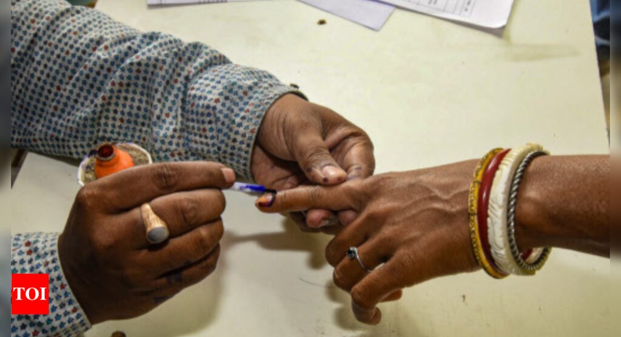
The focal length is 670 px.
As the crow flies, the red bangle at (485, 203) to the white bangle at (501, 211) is 1.1 centimeters.
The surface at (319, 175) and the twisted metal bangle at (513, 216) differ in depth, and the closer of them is the twisted metal bangle at (513, 216).
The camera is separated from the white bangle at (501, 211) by 35.4 centimeters.
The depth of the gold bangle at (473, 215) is 36.5 centimeters.
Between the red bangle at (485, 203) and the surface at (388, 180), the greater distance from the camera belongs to the surface at (388, 180).
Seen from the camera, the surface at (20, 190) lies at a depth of 48.8 centimeters.
